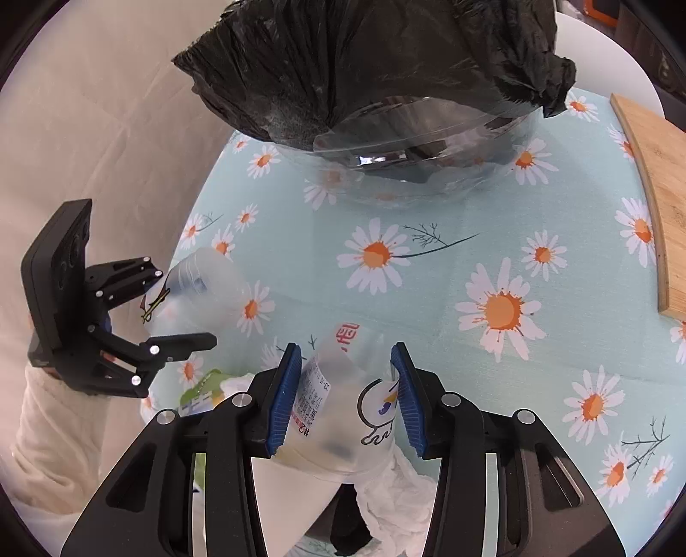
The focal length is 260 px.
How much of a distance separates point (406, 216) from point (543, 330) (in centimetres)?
13.7

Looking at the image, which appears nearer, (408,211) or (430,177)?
(430,177)

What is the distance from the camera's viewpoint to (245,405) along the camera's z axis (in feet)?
0.239

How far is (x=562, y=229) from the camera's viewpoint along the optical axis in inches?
5.61

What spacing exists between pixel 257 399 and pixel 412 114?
12.7cm

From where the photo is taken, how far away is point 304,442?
0.101 m

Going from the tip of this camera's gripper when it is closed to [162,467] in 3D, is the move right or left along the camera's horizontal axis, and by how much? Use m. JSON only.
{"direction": "left", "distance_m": 0.045}

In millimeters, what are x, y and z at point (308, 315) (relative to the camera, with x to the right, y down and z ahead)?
(-28, 26, 219)

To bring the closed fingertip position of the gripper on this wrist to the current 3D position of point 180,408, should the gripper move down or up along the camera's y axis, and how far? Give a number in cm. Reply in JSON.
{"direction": "down", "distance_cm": 6.6}

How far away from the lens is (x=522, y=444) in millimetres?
51

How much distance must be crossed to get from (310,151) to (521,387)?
196mm

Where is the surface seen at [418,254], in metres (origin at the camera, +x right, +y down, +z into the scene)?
(0.057, -0.023, 0.191)

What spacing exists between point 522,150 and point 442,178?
0.211ft

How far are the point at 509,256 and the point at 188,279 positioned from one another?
0.750ft

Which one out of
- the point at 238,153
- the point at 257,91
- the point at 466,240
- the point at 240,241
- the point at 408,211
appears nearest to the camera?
the point at 257,91

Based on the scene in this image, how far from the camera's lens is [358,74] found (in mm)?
72

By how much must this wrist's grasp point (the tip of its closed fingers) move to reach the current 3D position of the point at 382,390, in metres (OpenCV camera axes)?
(0.015, 0.005, -0.033)

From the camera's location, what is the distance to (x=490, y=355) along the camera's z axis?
0.149m

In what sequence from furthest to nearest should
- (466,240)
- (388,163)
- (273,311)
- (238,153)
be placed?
(238,153)
(273,311)
(466,240)
(388,163)

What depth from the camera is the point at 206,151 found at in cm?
55.9

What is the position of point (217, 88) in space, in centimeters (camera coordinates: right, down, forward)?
(-6.4, -10.1, 9.6)

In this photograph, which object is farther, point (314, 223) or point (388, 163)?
point (314, 223)

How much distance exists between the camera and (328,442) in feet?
0.322

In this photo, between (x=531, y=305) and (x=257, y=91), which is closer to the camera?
(x=257, y=91)

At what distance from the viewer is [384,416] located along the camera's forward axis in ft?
0.318

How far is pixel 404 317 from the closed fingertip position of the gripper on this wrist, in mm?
71

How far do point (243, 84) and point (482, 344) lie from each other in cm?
19.9
